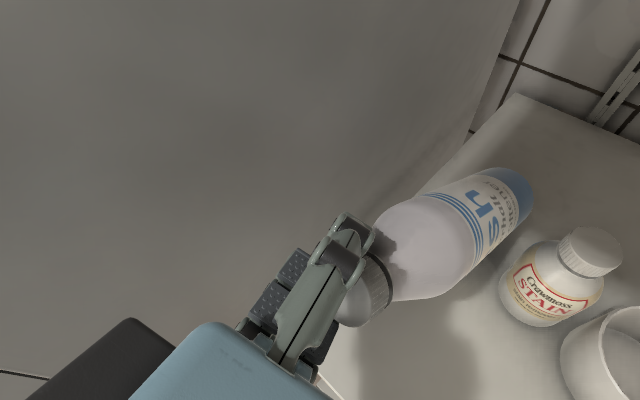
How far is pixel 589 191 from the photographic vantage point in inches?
16.16

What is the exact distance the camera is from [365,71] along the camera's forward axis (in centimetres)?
24.6

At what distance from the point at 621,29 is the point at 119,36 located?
526mm

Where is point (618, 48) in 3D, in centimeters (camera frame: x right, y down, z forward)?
(36.1, -18.3, 41.0)

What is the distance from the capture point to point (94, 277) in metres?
0.171

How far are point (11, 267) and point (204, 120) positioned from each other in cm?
10.0

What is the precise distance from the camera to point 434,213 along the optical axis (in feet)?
0.690

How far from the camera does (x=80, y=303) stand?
0.174 meters

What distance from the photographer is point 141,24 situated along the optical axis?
0.123 metres

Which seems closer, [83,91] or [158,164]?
[83,91]

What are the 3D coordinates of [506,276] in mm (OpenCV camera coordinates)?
(182, 75, 331)

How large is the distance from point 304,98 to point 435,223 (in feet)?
0.366

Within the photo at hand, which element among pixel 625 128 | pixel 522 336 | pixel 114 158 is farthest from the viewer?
pixel 625 128

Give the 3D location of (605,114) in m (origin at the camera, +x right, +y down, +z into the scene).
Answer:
(0.382, -0.114, 0.453)

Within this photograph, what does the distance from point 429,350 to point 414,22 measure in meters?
0.288

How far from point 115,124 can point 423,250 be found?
16.3 centimetres

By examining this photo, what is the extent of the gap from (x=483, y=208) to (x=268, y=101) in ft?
0.558

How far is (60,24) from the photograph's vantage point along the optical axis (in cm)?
10.6

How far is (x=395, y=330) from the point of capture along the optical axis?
1.102 feet

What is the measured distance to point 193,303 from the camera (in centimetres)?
25.1

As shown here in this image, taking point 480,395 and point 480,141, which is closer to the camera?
point 480,395

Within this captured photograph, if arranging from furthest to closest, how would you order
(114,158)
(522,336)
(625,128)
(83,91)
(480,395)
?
(625,128), (522,336), (480,395), (114,158), (83,91)

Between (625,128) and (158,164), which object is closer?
(158,164)
